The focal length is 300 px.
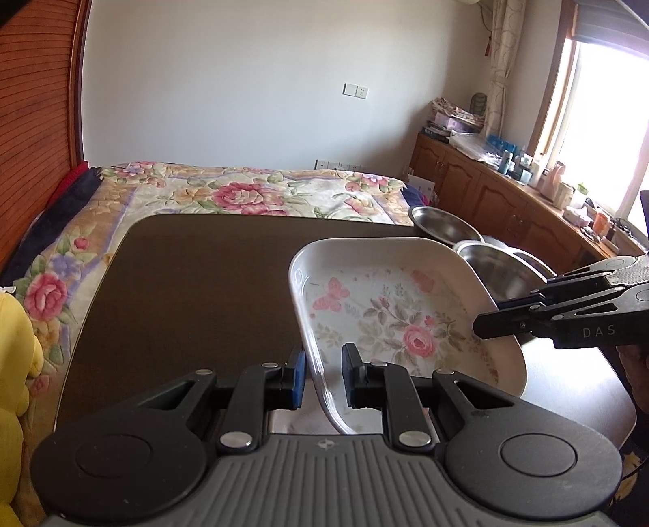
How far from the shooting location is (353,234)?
1.459 ft

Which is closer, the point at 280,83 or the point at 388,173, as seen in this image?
the point at 280,83

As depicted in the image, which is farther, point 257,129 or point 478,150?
point 257,129

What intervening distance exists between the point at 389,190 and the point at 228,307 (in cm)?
125.2

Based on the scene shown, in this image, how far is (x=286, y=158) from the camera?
6.571 feet

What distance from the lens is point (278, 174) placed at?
1309 millimetres

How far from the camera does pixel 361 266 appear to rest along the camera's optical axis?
22.4 centimetres

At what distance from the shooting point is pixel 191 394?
78 mm

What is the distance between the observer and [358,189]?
1.340m

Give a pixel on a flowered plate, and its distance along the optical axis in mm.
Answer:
[390, 320], 199 mm

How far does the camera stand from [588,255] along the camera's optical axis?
0.964 metres

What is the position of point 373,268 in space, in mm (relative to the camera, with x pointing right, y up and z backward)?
(34, 10, -226)

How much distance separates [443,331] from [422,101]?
91.54 inches

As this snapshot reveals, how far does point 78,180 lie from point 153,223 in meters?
0.810

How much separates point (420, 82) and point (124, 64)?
2.088 m

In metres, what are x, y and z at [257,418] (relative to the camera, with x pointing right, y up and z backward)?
(-0.017, -0.034, -0.068)

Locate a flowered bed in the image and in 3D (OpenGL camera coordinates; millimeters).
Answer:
(243, 195), at (-323, 330, -1088)

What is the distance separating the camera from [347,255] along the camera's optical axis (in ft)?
0.714

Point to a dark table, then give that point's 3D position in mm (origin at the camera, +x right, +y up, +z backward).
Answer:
(203,284), at (-131, -2, -298)

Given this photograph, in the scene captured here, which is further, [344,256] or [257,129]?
[257,129]
